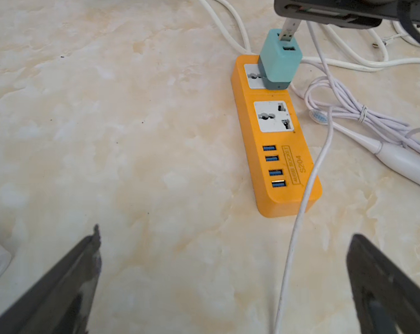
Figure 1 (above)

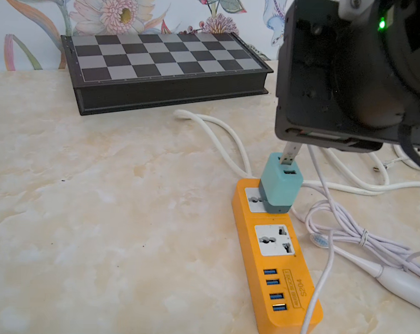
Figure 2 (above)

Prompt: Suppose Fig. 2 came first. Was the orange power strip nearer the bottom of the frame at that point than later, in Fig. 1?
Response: yes

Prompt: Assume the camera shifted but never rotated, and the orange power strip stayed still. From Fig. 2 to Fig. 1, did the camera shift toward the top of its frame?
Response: no

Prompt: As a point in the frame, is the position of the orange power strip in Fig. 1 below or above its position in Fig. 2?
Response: above

